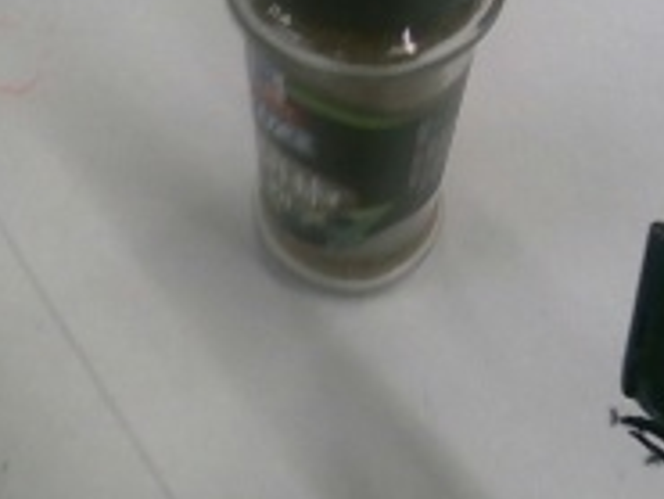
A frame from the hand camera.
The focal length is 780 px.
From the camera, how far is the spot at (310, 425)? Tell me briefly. The depth is 16.0 cm.
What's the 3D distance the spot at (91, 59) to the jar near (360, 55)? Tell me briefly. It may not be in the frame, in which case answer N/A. It comes to 12.2 cm.
